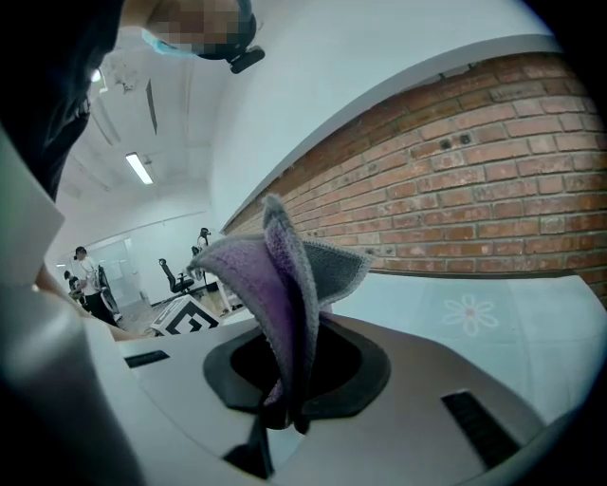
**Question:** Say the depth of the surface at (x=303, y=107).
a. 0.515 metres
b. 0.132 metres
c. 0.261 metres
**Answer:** a

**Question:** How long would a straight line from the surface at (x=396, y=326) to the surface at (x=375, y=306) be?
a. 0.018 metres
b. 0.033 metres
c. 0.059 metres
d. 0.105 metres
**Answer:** d

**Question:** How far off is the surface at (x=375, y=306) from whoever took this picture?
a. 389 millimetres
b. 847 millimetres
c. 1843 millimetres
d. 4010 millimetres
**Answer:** a

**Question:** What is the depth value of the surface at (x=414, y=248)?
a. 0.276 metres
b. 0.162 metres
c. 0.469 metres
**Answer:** c

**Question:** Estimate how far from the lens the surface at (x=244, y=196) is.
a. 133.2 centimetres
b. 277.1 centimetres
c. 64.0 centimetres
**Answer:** a

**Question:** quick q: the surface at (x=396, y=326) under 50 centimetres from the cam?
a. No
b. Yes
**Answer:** b

